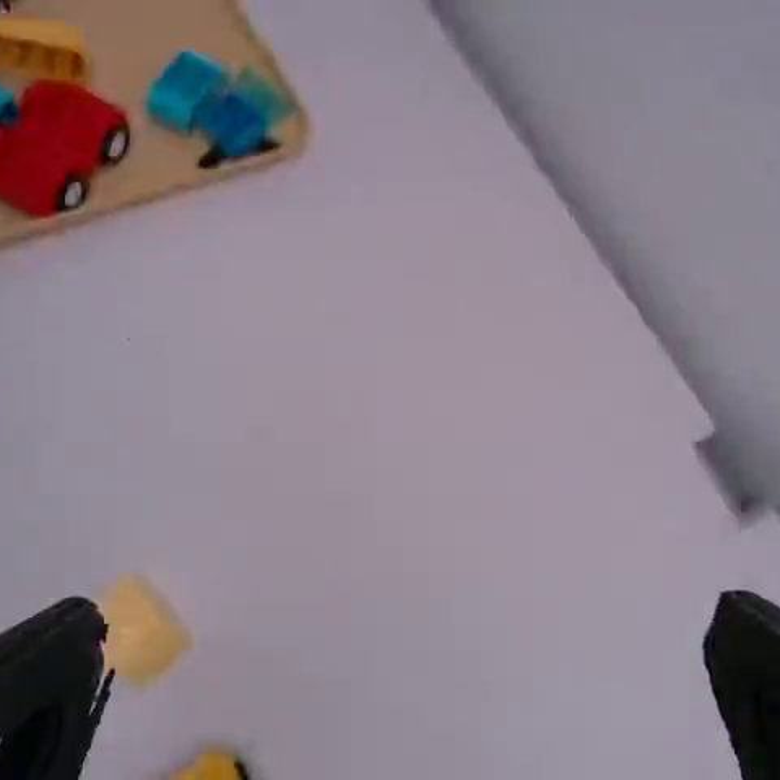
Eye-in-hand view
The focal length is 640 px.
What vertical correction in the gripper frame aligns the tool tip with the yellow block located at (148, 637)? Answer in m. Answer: It's 0.179 m down in the gripper's frame.
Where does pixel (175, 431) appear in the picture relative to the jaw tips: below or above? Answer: In the picture, pixel (175, 431) is above the jaw tips.
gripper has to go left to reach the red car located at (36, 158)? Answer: Yes
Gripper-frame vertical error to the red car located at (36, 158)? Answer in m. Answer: The gripper should go 0.036 m up.
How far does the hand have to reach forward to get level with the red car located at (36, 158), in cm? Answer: Looks like 33.7 cm.
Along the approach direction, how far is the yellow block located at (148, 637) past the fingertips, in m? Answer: Roughly 0.167 m ahead of the tips.
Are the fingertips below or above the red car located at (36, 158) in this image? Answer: The fingertips appear below the red car located at (36, 158) in the image.
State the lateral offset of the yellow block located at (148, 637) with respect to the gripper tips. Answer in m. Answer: 0.133 m to the left, more or less.
